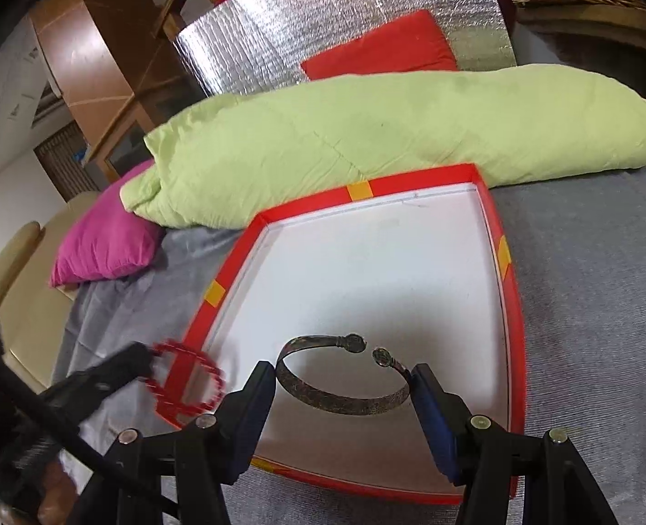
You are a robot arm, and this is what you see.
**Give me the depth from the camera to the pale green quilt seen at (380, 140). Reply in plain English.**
10.3 in or so.

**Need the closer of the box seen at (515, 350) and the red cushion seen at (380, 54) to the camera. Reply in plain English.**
Closer: the box

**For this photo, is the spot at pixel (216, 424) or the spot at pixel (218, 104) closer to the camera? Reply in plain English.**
The spot at pixel (216, 424), it seems.

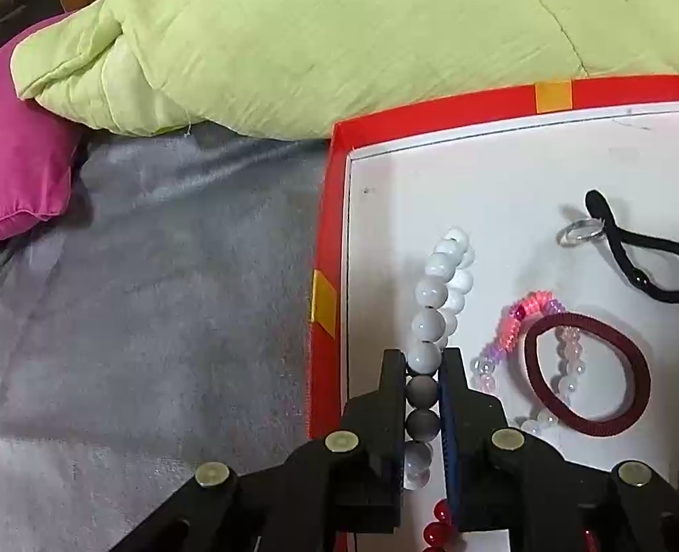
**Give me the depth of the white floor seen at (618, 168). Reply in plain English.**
7.3 in or so.

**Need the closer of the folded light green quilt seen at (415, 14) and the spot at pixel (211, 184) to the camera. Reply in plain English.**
Closer: the folded light green quilt seen at (415, 14)

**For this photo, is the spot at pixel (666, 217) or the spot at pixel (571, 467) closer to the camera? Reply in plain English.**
The spot at pixel (571, 467), it seems.

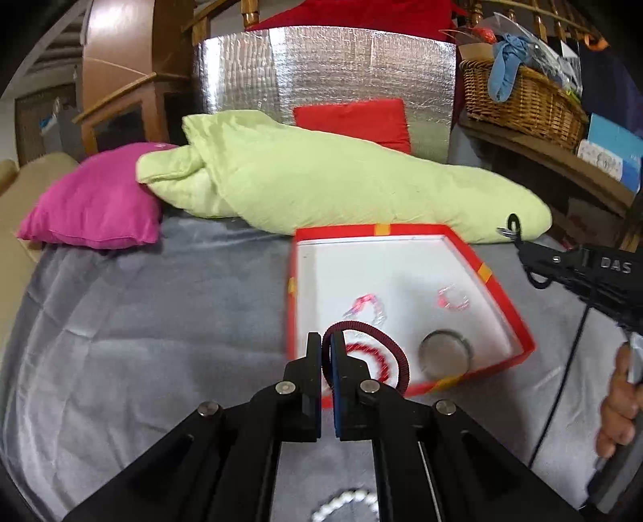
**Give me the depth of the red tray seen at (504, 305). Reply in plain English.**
9.8 in or so.

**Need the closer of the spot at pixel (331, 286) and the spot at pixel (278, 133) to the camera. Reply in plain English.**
Closer: the spot at pixel (331, 286)

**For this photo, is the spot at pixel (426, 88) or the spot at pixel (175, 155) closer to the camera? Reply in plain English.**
The spot at pixel (175, 155), it seems.

